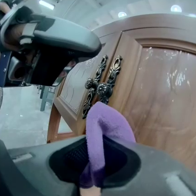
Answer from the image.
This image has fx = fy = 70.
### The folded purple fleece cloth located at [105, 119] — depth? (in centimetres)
approx. 8.4 cm

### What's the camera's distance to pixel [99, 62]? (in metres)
approx. 0.149 m

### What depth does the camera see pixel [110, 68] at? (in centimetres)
approx. 12.6 cm

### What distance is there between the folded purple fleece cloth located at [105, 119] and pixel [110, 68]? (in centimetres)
approx. 9.6 cm

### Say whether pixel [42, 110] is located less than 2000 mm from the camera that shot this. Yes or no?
yes

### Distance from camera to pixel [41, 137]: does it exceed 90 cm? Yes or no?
no

